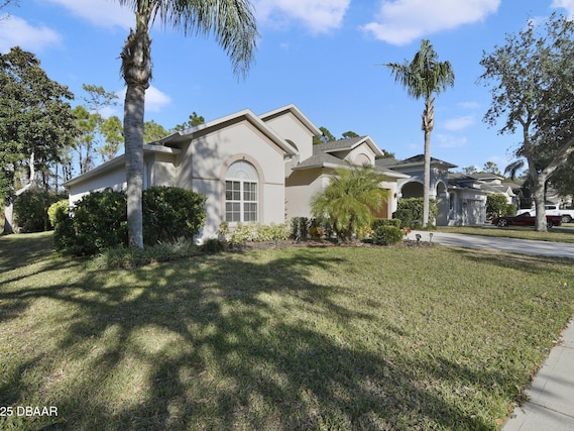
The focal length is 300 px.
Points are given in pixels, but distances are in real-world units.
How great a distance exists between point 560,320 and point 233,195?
10799mm

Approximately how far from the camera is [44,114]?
21805mm

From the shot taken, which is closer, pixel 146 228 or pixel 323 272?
pixel 323 272

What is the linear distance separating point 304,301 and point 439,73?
61.8ft

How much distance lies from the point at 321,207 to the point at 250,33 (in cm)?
627

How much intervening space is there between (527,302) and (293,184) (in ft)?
40.6

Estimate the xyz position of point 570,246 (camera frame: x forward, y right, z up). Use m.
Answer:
(12.11, 11.91, -1.31)

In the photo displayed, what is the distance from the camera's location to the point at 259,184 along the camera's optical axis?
13.4 m

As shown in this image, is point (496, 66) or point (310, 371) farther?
point (496, 66)

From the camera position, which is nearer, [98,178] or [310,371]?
[310,371]

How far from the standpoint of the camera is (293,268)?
7.98 meters

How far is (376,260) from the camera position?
29.7 feet

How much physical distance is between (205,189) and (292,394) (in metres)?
9.87

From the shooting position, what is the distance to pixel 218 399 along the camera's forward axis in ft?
9.18

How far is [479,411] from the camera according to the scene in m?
2.60

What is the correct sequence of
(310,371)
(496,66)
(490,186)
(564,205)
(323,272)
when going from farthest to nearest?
(564,205) → (490,186) → (496,66) → (323,272) → (310,371)

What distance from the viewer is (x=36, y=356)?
3.58 m

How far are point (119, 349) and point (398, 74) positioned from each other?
67.9 ft

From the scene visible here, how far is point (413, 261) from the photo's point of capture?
29.2 ft

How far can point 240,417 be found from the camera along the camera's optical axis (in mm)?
2578

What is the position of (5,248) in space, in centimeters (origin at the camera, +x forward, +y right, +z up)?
(1290, -1166, -138)

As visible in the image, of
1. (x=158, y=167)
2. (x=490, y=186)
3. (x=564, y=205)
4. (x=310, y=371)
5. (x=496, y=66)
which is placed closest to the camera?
(x=310, y=371)

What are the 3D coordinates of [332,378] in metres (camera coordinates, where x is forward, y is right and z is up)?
(3.09, 0.47, -1.69)
